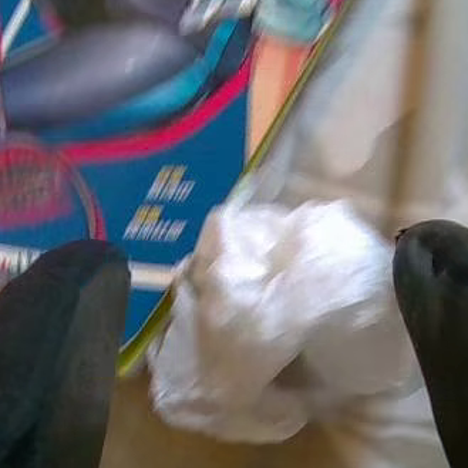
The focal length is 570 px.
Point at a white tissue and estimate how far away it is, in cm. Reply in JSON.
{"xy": [285, 329], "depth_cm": 10.4}
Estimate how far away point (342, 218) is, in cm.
11.8
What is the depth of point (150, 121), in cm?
13.2
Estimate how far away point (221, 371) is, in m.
0.112
